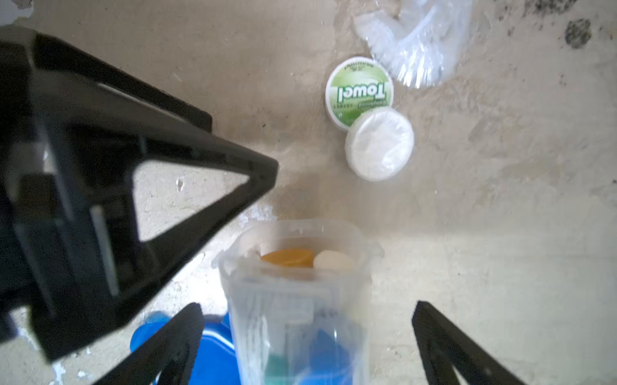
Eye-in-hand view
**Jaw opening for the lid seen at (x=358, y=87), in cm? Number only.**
4.6

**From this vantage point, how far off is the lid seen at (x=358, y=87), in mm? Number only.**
147

